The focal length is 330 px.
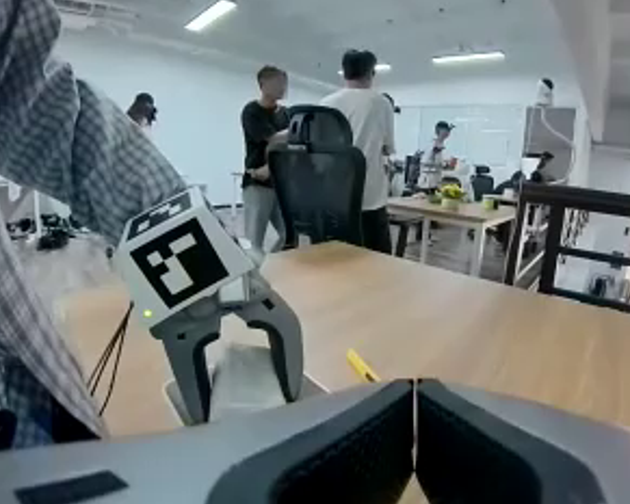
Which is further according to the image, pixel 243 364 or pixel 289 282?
pixel 289 282

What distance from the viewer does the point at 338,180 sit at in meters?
1.18

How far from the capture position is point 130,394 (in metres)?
0.39

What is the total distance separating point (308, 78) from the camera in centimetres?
576.4

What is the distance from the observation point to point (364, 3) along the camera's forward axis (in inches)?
161.23

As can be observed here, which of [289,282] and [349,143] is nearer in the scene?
[289,282]

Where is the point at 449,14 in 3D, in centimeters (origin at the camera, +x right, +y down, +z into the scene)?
(176.8, -356.6, 390.5)

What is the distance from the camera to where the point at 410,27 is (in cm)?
460.0

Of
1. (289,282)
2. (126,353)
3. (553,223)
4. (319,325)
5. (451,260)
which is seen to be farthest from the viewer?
(451,260)

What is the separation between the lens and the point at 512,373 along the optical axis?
401 millimetres

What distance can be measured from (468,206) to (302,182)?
1419mm

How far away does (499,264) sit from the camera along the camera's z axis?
343.7 centimetres

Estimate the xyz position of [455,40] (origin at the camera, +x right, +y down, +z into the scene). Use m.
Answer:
(2.174, -3.635, 4.580)

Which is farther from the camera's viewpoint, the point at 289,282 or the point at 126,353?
the point at 289,282

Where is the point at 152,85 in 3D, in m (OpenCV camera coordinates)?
(-2.620, -2.462, 4.818)

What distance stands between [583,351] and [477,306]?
9.15 inches

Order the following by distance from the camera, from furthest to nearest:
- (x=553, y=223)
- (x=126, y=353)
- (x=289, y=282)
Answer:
1. (x=553, y=223)
2. (x=289, y=282)
3. (x=126, y=353)

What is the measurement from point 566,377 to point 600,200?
0.82m

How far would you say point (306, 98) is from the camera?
5785 mm

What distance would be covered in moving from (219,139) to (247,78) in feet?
3.86

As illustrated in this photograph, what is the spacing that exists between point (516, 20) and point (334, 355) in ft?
17.95

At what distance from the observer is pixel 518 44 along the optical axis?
3992 millimetres

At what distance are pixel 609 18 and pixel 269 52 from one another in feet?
18.26
